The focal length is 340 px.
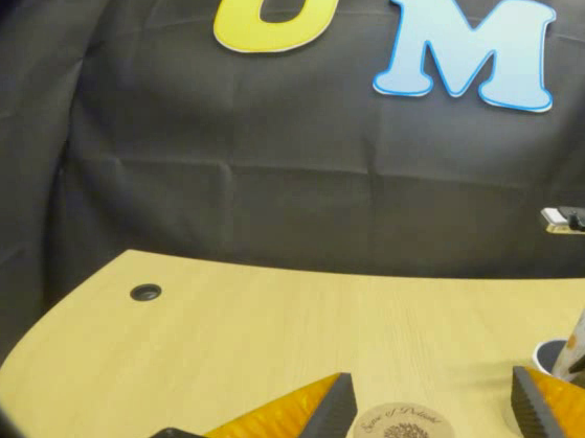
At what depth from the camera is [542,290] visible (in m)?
0.529

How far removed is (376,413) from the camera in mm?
298

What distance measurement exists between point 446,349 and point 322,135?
554 mm

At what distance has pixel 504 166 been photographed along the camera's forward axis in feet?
2.062

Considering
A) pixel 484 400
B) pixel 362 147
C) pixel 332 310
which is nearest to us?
pixel 484 400

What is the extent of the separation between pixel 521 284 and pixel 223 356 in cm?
59.3

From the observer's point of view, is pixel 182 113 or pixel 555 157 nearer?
pixel 555 157

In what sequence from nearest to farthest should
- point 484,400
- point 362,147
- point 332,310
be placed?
point 484,400, point 332,310, point 362,147

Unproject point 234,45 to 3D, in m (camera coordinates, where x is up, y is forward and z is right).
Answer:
(0.479, 0.744, -0.194)

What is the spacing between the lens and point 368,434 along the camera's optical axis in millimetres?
270

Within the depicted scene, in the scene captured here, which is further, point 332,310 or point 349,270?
point 349,270

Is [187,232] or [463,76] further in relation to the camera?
[187,232]

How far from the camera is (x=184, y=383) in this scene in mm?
359

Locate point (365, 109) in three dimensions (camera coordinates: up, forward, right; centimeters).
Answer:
(27.6, 69.3, 14.6)

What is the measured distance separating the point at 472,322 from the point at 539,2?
2.918ft

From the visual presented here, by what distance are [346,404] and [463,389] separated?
0.296m

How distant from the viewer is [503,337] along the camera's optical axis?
409mm

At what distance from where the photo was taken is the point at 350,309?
1.768ft

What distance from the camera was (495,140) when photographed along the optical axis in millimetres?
624

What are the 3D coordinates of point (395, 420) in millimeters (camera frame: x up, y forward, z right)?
(-244, 285, 84)

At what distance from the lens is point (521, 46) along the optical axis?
55.3 centimetres

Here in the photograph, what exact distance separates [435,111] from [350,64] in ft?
0.768

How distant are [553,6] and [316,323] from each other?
3.245ft
